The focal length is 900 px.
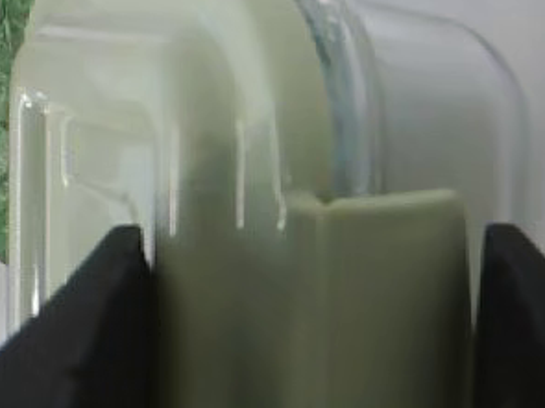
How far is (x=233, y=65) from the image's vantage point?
103mm

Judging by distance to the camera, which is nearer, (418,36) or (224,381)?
(224,381)

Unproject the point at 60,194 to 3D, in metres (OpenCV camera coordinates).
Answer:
(-0.033, -0.002, 0.144)

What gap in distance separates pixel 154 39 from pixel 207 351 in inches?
1.51

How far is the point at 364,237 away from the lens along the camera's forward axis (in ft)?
0.31

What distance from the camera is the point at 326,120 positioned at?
0.325ft

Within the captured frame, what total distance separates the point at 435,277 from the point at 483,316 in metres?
0.01

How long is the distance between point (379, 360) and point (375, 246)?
0.041 feet

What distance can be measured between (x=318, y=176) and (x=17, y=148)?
7.5 cm

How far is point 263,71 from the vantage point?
0.326 ft

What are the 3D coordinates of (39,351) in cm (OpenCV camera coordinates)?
(-2.2, 1.4, 9.1)

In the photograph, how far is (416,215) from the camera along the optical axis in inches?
3.91

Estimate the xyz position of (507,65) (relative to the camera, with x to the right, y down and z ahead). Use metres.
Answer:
(0.040, -0.023, 0.150)

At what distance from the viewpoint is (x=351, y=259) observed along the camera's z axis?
0.312 feet

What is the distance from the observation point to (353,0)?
0.18 m

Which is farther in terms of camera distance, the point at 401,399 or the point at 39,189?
the point at 39,189

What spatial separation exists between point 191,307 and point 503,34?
77 millimetres

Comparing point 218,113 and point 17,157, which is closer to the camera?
point 218,113

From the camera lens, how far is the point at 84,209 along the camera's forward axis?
137 millimetres

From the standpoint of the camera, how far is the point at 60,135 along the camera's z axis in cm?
14.1

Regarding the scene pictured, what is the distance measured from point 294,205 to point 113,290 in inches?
0.89
